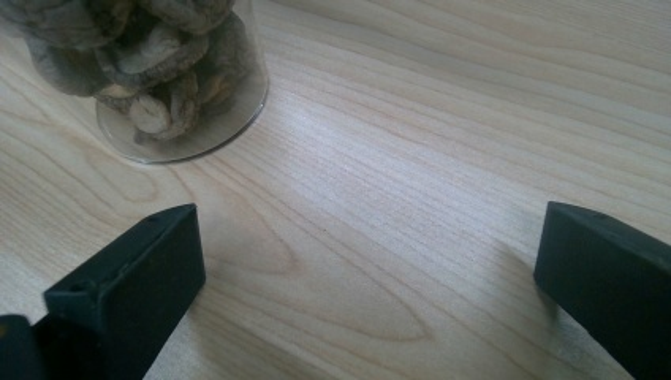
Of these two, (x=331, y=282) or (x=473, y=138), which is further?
(x=473, y=138)

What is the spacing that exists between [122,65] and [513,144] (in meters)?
0.11

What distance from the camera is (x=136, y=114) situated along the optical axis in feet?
0.29

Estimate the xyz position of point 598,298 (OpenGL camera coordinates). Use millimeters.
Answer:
(48, -20, -63)

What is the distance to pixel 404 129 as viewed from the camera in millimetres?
108

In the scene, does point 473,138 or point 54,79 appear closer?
point 54,79

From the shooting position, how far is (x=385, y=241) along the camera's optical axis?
9.1 cm

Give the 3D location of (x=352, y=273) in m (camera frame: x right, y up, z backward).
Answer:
(0.004, -0.021, -0.087)

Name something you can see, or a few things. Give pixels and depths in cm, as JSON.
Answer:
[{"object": "pale wooden table", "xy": [443, 129], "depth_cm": 10.8}]

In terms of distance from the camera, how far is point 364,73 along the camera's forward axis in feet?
0.39

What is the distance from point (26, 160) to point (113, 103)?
0.137 ft

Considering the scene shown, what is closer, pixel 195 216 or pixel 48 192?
pixel 195 216

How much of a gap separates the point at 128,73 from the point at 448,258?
89 mm

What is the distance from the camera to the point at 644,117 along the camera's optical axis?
110mm

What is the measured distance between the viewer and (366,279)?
0.09m

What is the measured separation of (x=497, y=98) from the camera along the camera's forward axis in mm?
114

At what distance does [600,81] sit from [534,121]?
3.3 centimetres

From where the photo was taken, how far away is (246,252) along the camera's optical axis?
3.51 inches
